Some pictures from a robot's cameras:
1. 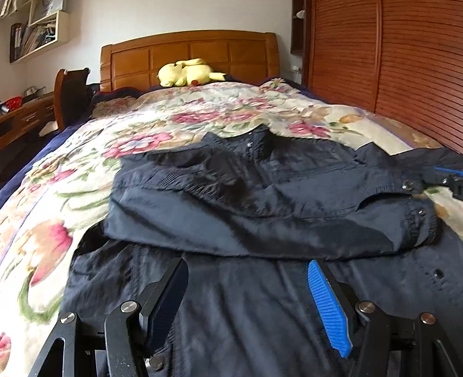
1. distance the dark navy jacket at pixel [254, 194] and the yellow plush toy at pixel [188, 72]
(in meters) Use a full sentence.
The yellow plush toy at pixel [188, 72] lies at a distance from the dark navy jacket at pixel [254, 194] of about 1.34 m.
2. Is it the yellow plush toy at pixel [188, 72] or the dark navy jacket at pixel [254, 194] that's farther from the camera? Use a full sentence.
Of the yellow plush toy at pixel [188, 72] and the dark navy jacket at pixel [254, 194], the one sitting further away is the yellow plush toy.
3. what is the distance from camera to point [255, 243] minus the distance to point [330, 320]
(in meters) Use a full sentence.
The depth offset of point [255, 243] relative to point [330, 320] is 0.16 m.
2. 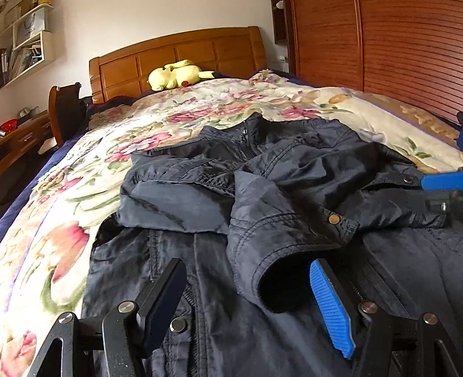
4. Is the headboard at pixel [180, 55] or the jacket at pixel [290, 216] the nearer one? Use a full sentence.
Checking the headboard at pixel [180, 55] against the jacket at pixel [290, 216], the one with less depth is the jacket.
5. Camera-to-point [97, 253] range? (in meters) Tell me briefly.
Point [97, 253] is at a depth of 0.23 m.
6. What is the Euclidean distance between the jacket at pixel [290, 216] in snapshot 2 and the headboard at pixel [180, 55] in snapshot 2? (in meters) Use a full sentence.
The direct distance between the jacket at pixel [290, 216] in snapshot 2 and the headboard at pixel [180, 55] in snapshot 2 works out to 1.72 m.
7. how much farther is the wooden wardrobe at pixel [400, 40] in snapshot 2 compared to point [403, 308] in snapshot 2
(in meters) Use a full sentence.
The range offset of the wooden wardrobe at pixel [400, 40] in snapshot 2 beyond point [403, 308] in snapshot 2 is 0.46 m.
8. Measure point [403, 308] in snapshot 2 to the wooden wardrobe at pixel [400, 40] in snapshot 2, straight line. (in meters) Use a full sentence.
distance from point [403, 308] in snapshot 2 to the wooden wardrobe at pixel [400, 40] in snapshot 2 is roughly 1.02 m
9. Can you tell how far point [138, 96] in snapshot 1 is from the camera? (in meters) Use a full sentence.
Measured from the camera, point [138, 96] in snapshot 1 is 1.30 m away.
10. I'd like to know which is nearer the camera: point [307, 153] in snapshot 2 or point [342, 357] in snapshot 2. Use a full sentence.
Weighing point [307, 153] in snapshot 2 against point [342, 357] in snapshot 2 for camera distance, the nearer is point [342, 357] in snapshot 2.
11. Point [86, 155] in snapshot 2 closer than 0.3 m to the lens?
no
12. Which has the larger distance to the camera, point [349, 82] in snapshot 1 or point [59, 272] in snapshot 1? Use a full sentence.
Measured from the camera, the farther of point [349, 82] in snapshot 1 and point [59, 272] in snapshot 1 is point [349, 82] in snapshot 1.
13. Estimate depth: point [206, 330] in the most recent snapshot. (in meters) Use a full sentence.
The range from the camera to point [206, 330] in the most recent snapshot is 0.14 m.
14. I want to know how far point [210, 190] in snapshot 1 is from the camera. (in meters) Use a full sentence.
Looking through the camera, point [210, 190] in snapshot 1 is about 0.30 m away.
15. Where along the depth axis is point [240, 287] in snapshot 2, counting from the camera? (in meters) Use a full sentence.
Seen from the camera, point [240, 287] in snapshot 2 lies at a depth of 0.16 m.
